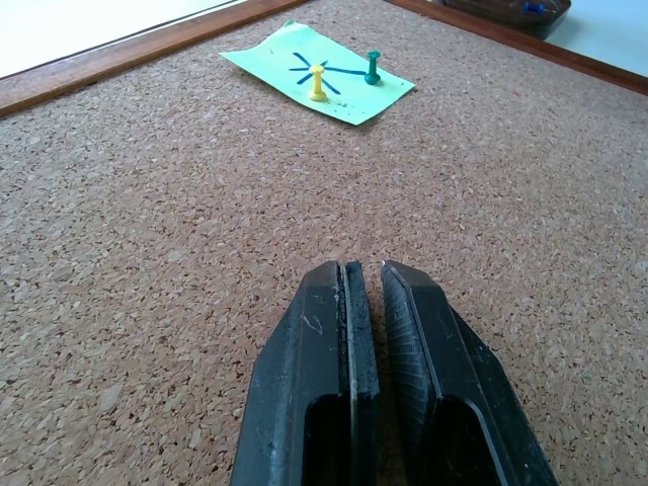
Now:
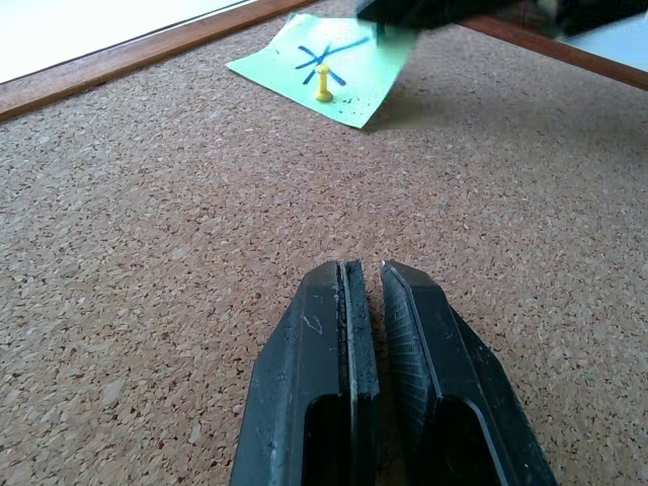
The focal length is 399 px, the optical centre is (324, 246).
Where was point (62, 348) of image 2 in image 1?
[57, 354]
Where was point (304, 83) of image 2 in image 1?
[298, 83]
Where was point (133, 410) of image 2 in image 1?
[131, 415]
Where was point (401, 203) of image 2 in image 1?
[397, 203]
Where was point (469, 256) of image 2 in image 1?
[465, 256]
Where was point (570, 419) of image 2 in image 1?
[568, 417]
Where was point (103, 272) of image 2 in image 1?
[98, 276]
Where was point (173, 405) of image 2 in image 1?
[173, 410]
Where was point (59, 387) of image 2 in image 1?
[55, 393]
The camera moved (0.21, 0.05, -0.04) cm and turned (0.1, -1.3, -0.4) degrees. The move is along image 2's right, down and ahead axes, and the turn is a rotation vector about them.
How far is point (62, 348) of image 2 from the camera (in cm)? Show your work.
In image 1: (57, 354)
Lens distortion: small
Corrected for the turn = (57, 354) rotated by (-0.1, 1.3, 0.4) degrees = (69, 351)
Parallax in x = 69 - 62 = 7 px, too small to triangulate
Estimated depth ~ 9.2 cm
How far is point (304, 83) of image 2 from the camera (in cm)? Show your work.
In image 1: (298, 83)
Lens distortion: small
Corrected for the turn = (298, 83) rotated by (-0.1, 1.3, 0.4) degrees = (308, 84)
Parallax in x = 308 - 304 = 4 px, too small to triangulate
Estimated depth ~ 17.7 cm
